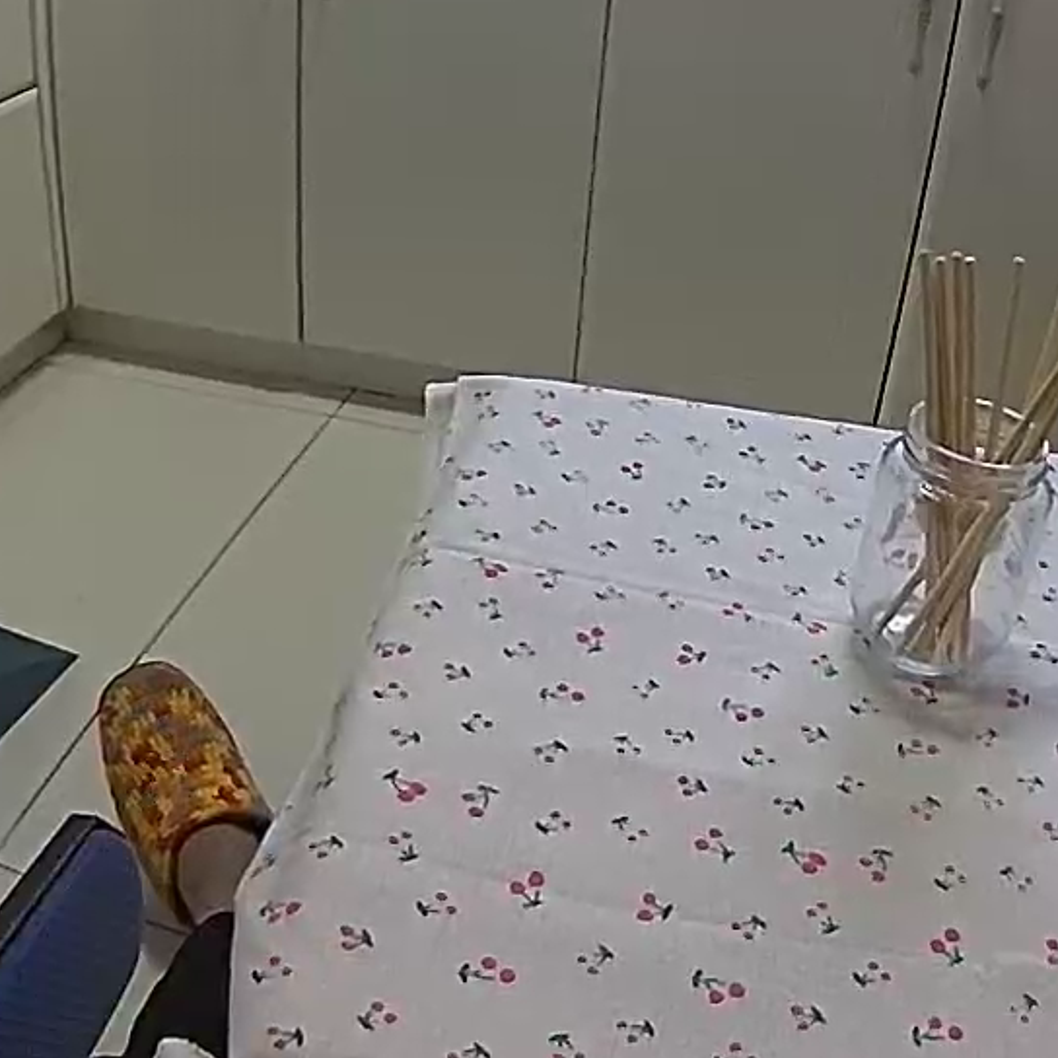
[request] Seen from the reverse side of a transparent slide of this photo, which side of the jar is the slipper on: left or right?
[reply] right
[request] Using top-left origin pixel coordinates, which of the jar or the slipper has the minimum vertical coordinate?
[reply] the jar
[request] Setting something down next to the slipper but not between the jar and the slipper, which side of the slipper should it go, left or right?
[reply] left
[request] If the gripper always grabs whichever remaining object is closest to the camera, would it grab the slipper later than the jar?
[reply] yes
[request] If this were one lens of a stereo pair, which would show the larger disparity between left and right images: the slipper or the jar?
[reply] the jar
